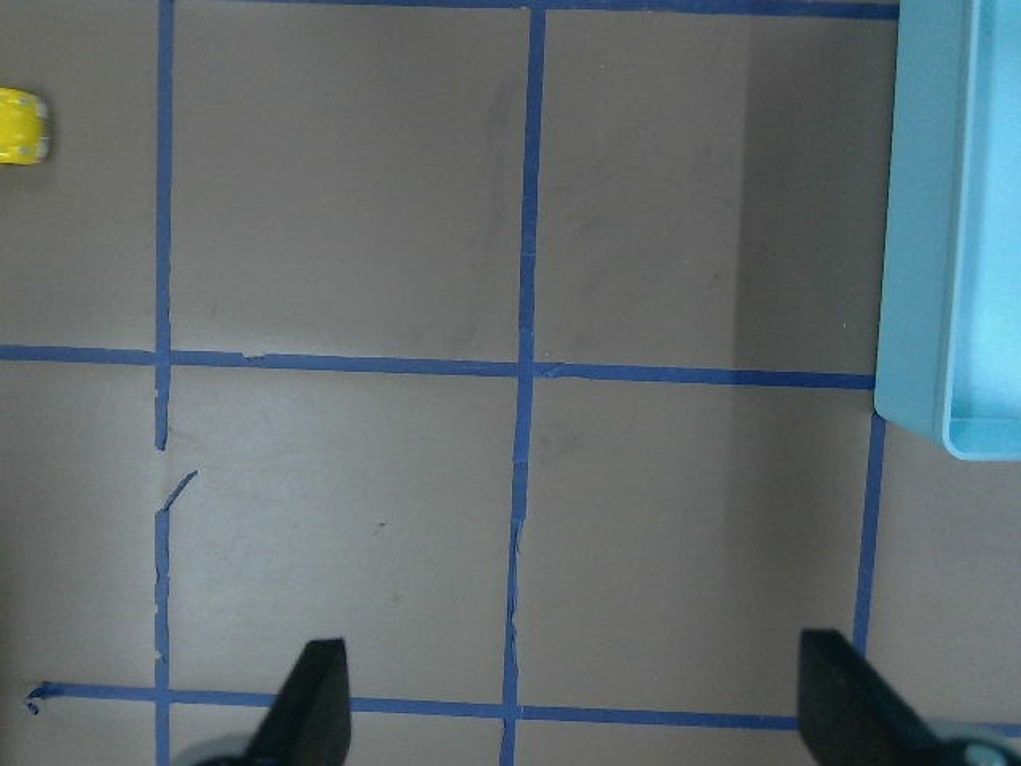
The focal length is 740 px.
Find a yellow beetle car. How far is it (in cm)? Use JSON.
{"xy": [23, 110], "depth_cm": 47.6}
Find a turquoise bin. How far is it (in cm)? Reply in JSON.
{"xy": [948, 374], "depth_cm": 39.6}
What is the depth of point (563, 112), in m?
0.48
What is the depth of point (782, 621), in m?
0.51
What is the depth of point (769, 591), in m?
0.51
